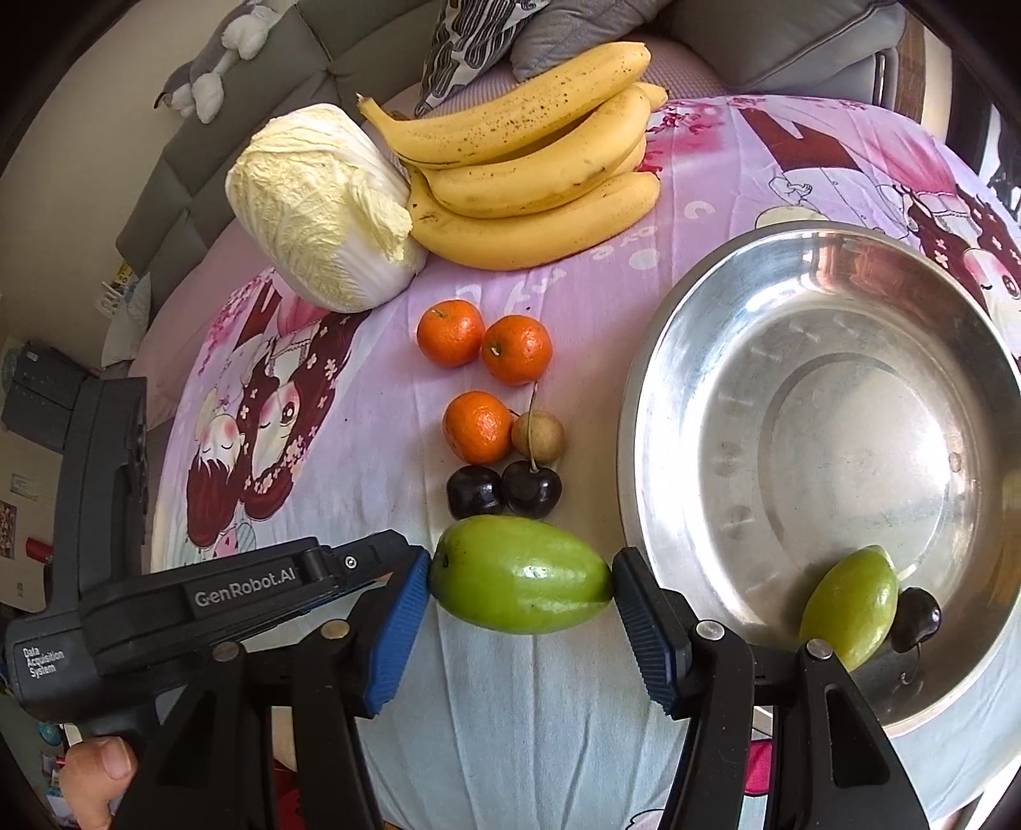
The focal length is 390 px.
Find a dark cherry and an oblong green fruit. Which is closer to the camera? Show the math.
Dark cherry: pixel (529, 491), depth ≈ 17.3 cm
Oblong green fruit: pixel (508, 574), depth ≈ 10.4 cm
Depths: 10.4 < 17.3
Closer to the camera: oblong green fruit
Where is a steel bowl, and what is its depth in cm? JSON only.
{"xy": [820, 399], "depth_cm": 14.4}
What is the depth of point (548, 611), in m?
0.104
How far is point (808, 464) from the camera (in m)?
0.141
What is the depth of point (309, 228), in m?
0.180
